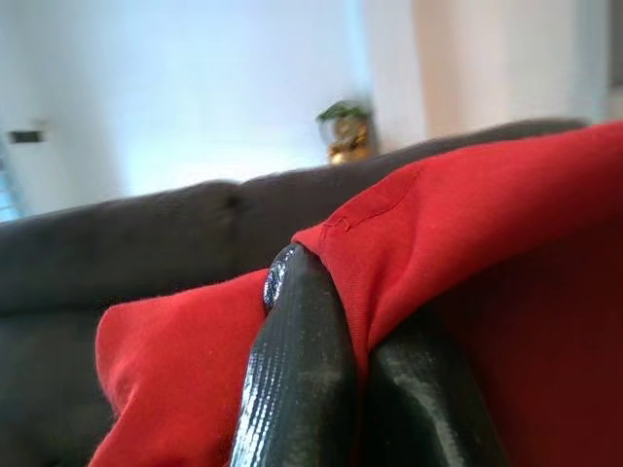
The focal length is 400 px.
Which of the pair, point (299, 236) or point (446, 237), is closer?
point (446, 237)

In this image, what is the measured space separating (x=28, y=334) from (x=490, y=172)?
1002mm

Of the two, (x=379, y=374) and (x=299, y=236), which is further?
(x=299, y=236)

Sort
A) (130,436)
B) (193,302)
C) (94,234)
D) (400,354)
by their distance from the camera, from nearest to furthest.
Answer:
(400,354), (130,436), (193,302), (94,234)

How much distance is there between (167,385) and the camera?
0.084 metres

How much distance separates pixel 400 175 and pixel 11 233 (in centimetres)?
96.6

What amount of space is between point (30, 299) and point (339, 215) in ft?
3.128

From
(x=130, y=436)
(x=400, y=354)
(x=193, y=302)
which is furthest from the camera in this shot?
(x=193, y=302)

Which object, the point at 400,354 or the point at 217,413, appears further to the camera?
the point at 217,413

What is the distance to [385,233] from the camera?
0.067m

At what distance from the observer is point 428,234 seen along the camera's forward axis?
0.061 meters

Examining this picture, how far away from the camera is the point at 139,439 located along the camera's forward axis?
7.6cm

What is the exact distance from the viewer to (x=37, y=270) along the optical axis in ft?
2.595

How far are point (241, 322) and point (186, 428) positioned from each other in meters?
0.025

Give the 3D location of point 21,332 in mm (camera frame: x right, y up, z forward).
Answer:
(-611, -218, 819)

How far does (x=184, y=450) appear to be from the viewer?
0.238 ft

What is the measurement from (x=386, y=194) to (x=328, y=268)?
0.019 metres

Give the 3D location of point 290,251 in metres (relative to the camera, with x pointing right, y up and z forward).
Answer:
(-0.005, -0.005, 0.088)

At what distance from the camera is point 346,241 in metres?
0.070

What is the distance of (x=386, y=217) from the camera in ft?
0.231

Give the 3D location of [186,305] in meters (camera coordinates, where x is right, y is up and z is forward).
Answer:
(-0.033, -0.020, 0.101)

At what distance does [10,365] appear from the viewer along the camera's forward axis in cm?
80.7

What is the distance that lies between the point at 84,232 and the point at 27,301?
0.684ft
